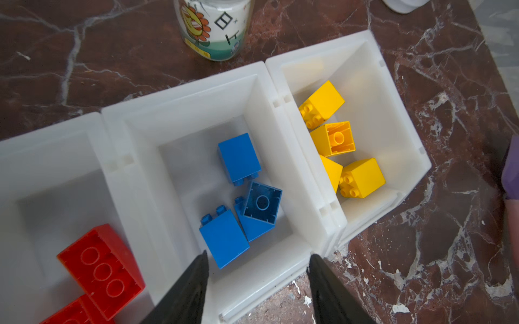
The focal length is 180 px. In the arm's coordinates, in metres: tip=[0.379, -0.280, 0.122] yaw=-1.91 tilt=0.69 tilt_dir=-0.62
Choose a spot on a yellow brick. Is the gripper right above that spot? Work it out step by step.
Yellow brick: pixel (332, 137)
Spot straight below the gripper: (238, 236)
Error right in the picture ≈ 0.099 m
Error up in the picture ≈ 0.091 m
Picture right, in the arm's axes = (cos(yaw), sin(yaw)) = (cos(-1.91), sin(-1.91)) = (-0.333, -0.943)
Picture up, in the arm's axes = (-sin(yaw), cos(yaw)) = (0.943, -0.333)
Move = error right · picture right + error up · picture up = 0.099 · (-0.333, -0.943) + 0.091 · (0.943, -0.333) = (0.053, -0.124) m
Target = tip + move = (0.379, -0.280) + (0.053, -0.124) = (0.432, -0.404) m
Length of the move = √(0.053² + (-0.124)²) = 0.135 m
Lined up (within 0.02 m)? 0.135 ≥ 0.02, so no
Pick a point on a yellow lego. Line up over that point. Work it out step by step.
Yellow lego: pixel (325, 101)
Spot straight below the gripper: (238, 236)
Error right in the picture ≈ 0.098 m
Error up in the picture ≈ 0.133 m
Picture right, in the arm's axes = (cos(yaw), sin(yaw)) = (cos(-1.91), sin(-1.91)) = (-0.333, -0.943)
Picture up, in the arm's axes = (-sin(yaw), cos(yaw)) = (0.943, -0.333)
Move = error right · picture right + error up · picture up = 0.098 · (-0.333, -0.943) + 0.133 · (0.943, -0.333) = (0.093, -0.137) m
Target = tip + move = (0.379, -0.280) + (0.093, -0.137) = (0.472, -0.417) m
Length of the move = √(0.093² + (-0.137)²) = 0.166 m
Lined up already (within 0.02 m)? 0.166 ≥ 0.02, so no
